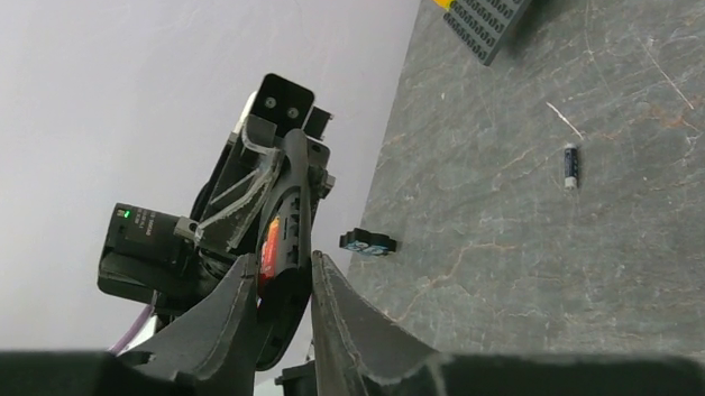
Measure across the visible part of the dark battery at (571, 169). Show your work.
Real size ≈ 4.2 cm
Opposite edges: (571, 144), (571, 189)
Size in pixels = 189 - 144 = 45 px
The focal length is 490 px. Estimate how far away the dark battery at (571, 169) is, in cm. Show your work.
Distance = focal length · real size / size in pixels = 490 · 4.2 / 45 = 45.7 cm
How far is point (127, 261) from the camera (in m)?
0.353
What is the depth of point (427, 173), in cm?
65.9
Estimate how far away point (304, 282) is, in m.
0.138
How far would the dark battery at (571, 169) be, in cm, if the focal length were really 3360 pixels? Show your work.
Distance = focal length · real size / size in pixels = 3360 · 4.2 / 45 = 313.6 cm
